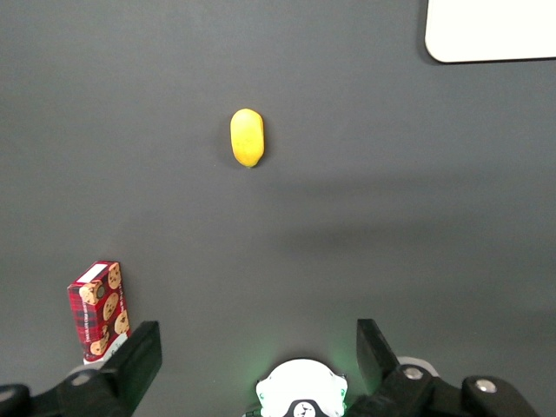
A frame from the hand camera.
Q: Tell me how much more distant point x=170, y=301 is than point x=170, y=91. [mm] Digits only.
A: 129
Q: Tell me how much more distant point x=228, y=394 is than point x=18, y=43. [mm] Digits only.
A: 228
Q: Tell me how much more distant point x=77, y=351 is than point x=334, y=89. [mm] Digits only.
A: 156
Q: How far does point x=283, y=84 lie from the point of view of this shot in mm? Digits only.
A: 492
